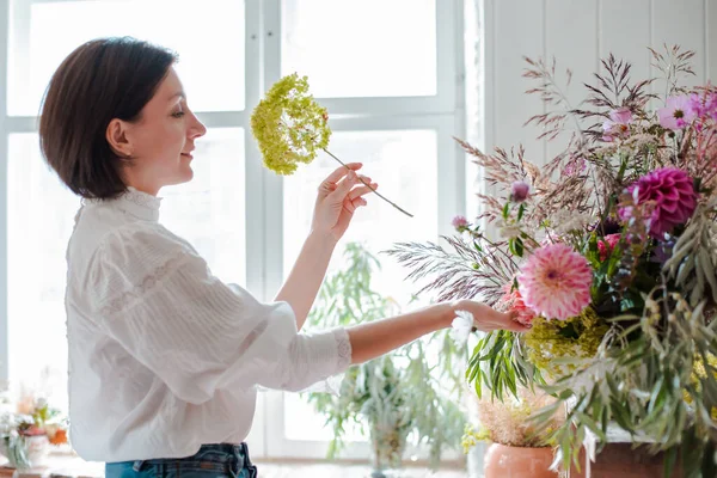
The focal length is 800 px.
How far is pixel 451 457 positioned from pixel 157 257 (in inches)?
63.6

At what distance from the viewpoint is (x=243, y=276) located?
2645 mm

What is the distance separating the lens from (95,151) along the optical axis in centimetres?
129

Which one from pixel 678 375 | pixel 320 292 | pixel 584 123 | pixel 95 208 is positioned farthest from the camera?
pixel 320 292

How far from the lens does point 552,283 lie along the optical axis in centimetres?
103

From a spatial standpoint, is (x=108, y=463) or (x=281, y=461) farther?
(x=281, y=461)

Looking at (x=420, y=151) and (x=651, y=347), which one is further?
(x=420, y=151)

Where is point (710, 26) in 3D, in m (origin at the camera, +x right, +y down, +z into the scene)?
(0.88, -0.53, 2.00)

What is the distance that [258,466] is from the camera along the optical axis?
2529 mm

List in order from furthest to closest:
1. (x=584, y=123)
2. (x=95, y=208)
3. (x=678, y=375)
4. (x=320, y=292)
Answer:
(x=320, y=292)
(x=584, y=123)
(x=95, y=208)
(x=678, y=375)

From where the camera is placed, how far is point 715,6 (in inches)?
78.7

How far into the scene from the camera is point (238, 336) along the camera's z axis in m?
1.15

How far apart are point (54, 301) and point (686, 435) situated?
91.4 inches

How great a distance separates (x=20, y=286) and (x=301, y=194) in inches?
41.0

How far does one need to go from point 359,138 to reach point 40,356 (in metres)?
1.33

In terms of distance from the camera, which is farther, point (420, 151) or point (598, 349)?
point (420, 151)

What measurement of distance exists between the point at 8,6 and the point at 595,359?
8.04 ft

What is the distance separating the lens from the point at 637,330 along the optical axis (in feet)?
3.64

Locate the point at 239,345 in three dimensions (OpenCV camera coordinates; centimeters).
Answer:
(-17, 15, 115)

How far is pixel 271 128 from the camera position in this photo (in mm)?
1371

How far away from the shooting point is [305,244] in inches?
65.9

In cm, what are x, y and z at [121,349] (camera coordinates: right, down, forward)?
(-37, 17, 123)

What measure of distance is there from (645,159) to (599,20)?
97 cm
